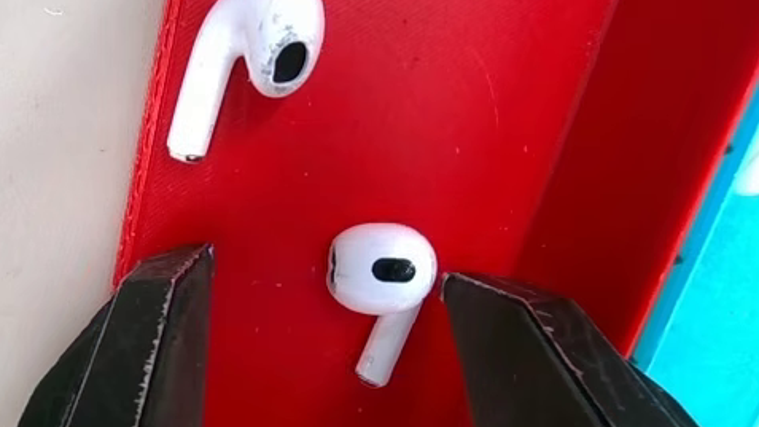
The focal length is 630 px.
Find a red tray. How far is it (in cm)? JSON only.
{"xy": [473, 110], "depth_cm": 10.5}
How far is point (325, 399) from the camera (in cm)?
11.5
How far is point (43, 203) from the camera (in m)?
0.10
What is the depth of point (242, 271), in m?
0.11
